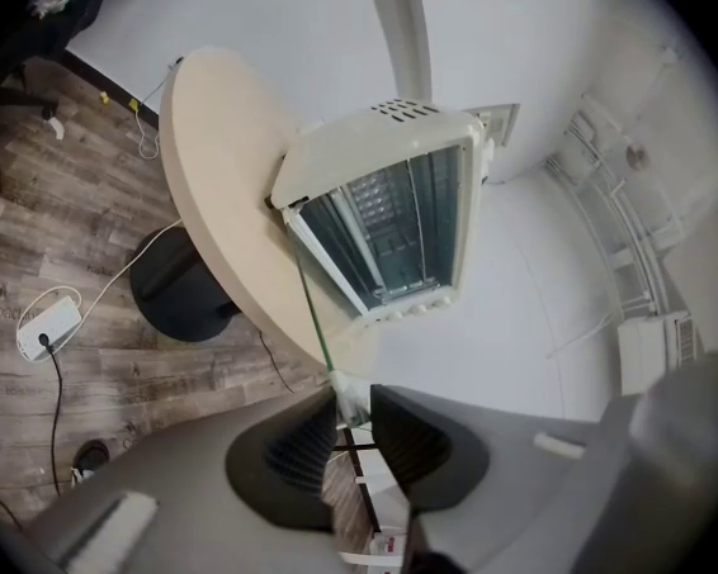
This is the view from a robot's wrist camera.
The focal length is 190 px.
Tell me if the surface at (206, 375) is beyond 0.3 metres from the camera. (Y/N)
Y
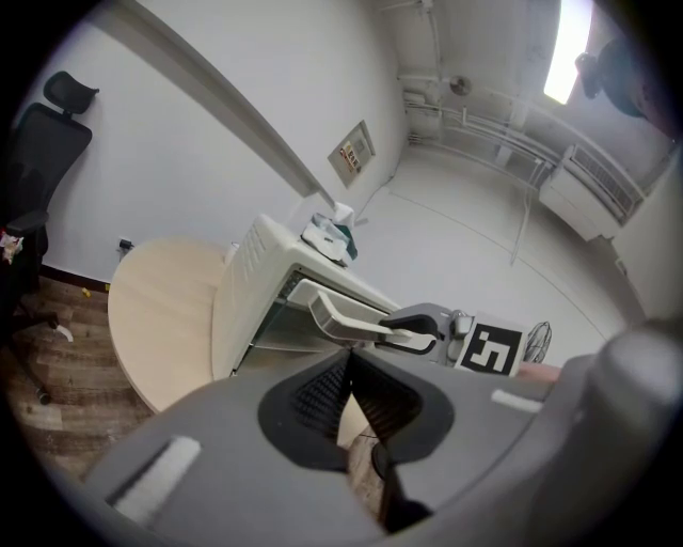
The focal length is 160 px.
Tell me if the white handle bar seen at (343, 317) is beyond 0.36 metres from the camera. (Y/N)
N
